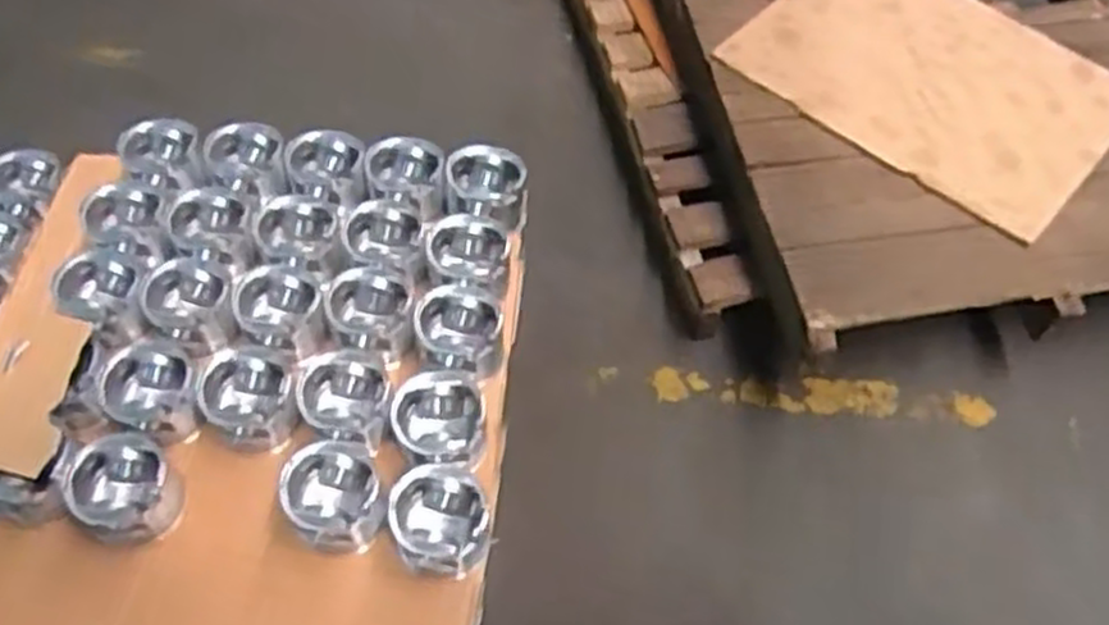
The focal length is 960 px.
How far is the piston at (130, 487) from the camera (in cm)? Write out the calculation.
Edge pixels: (61, 488), (184, 487)
Physical size ≈ 14.6 cm
Size in pixels = √((184 - 61)² + (488 - 487)²) = 123 px
Distance = focal length × physical size / size in pixels = 960 × 14.6 / 123 = 114.0 cm
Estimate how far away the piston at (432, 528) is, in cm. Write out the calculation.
Edge pixels: (439, 464), (439, 575)
Physical size ≈ 13.1 cm
Size in pixels = 575 - 464 = 111 px
Distance = focal length × physical size / size in pixels = 960 × 13.1 / 111 = 113.3 cm
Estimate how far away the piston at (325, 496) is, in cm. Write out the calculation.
Edge pixels: (332, 439), (332, 551)
Physical size ≈ 13.1 cm
Size in pixels = 551 - 439 = 112 px
Distance = focal length × physical size / size in pixels = 960 × 13.1 / 112 = 112.3 cm
